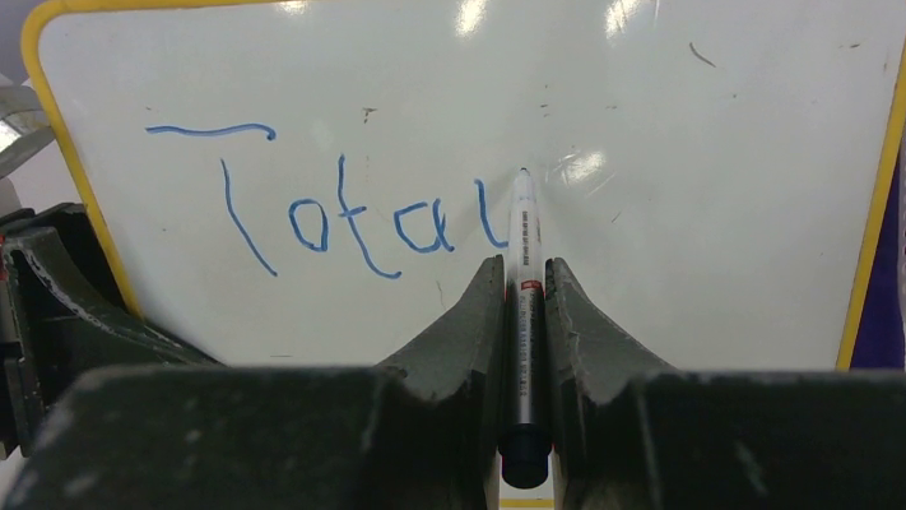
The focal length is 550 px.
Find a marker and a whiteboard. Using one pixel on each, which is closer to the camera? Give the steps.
Marker: pixel (525, 420), depth ≈ 9.2 cm
Whiteboard: pixel (300, 124), depth ≈ 23.2 cm
Comparison: 9.2 < 23.2
Closer: marker
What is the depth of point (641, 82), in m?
0.224
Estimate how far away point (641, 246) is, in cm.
25.2
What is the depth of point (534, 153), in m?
0.237
